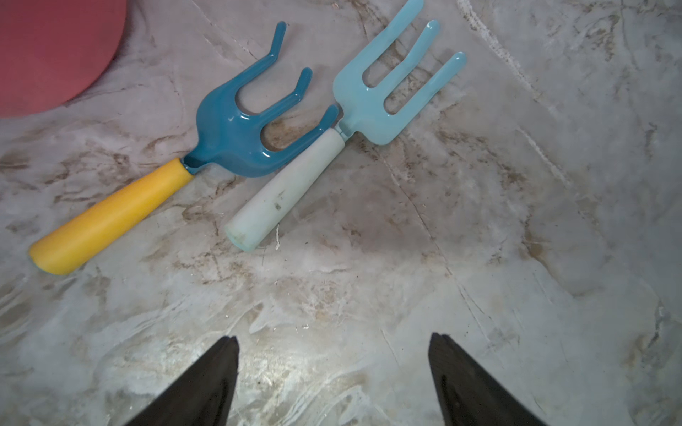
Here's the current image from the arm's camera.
1. What length does the pale handle located at x=259, y=216 have? Use centimeters.
I'd say 10.1 cm.
